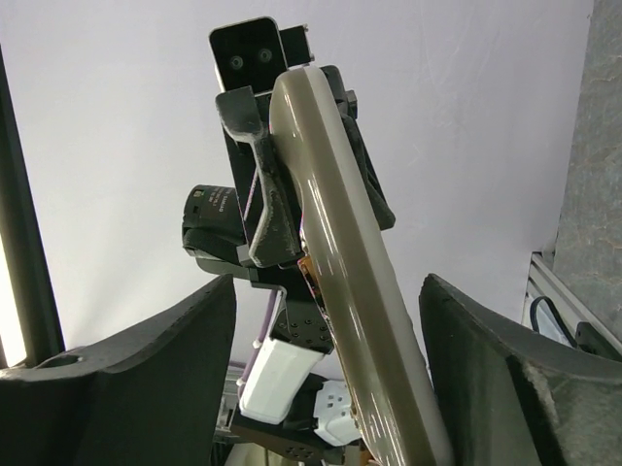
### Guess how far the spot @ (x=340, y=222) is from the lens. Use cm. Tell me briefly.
The depth of the spot @ (x=340, y=222) is 11.8 centimetres.

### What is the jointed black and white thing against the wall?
It is a robot arm with a gripper.

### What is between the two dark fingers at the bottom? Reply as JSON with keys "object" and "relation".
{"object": "long glossy cream object", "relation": "between the dark fingers"}

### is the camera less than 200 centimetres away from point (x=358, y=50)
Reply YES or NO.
YES

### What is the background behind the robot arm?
A plain white wall

